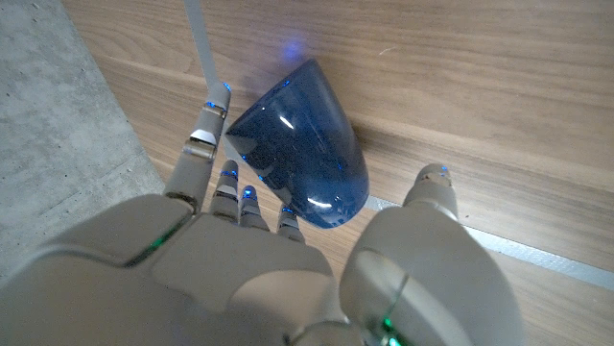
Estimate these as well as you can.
> Where along the depth axis is point [535, 217], counting from the camera (centimeters)? No need to be exact. Tell me briefly.
Looking through the camera, point [535, 217] is about 17cm away.
> Where along the depth axis is the cup at [306, 144], counting from the camera (centimeters)? No need to be exact. Tell me briefly.
Looking through the camera, the cup at [306, 144] is about 14cm away.
> Where along the depth axis is point [57, 124], counting from the camera (centimeters)? No need to be exact. Tell me briefly.
Looking through the camera, point [57, 124] is about 29cm away.
